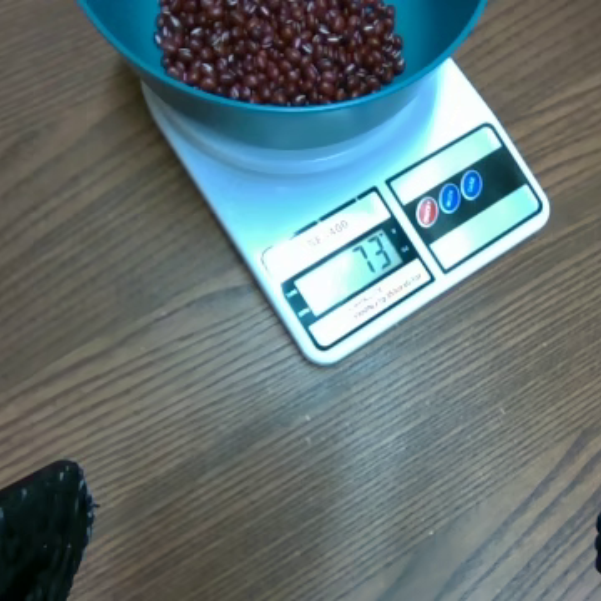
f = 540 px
Q: Lateral shift needed to align the end effector with the blue bowl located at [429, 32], in m? Format: JSON Use signs: + is right.
A: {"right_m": 0.034}
Q: How far is the display located at [371, 259] displaced sideways from the gripper fingers, in m? Format: JSON Use signs: + is right.
A: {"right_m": 0.007}
Q: What's the straight-line gap from fingertip to the white scale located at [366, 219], in m? Format: JSON
A: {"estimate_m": 0.188}
